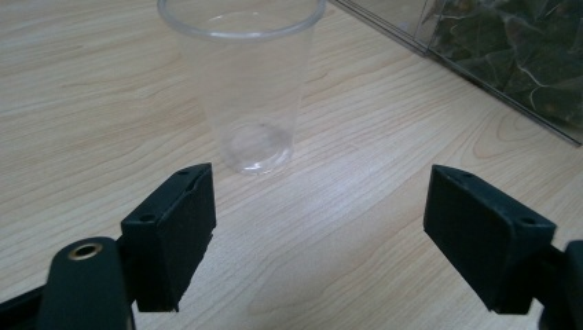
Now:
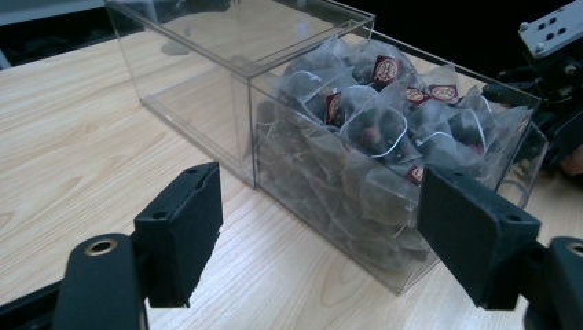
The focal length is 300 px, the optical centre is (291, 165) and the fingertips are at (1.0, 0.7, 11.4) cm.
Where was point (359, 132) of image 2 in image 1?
out of view
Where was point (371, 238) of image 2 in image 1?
[565, 85]
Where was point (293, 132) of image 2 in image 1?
out of view
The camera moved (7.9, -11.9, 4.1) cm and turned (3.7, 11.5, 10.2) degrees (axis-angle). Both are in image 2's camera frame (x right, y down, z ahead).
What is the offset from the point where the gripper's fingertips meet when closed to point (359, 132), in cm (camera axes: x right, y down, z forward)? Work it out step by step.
In image 1: out of view, so can't triangulate
Depth: about 17.6 cm
Right of the camera = (x - centre x) * depth / focal length = (359 - 291) * 17.6 / 300 = 4.0 cm
Down from the camera = (y - centre y) * depth / focal length = (132 - 165) * 17.6 / 300 = -1.9 cm
Offset = (right, down, depth) - fingertips = (4.0, -1.9, 17.6) - (1.0, 0.7, 11.4) = (3.0, -2.6, 6.2) cm
Between the fingers? no
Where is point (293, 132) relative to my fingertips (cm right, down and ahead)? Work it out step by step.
In image 1: out of view, so can't triangulate
Depth: about 19.7 cm
Right of the camera = (x - centre x) * depth / focal length = (293 - 291) * 19.7 / 300 = 0.1 cm
Down from the camera = (y - centre y) * depth / focal length = (132 - 165) * 19.7 / 300 = -2.2 cm
Offset = (right, down, depth) - fingertips = (0.1, -2.2, 19.7) - (1.0, 0.7, 11.4) = (-0.9, -2.9, 8.3) cm
Between the fingers? no
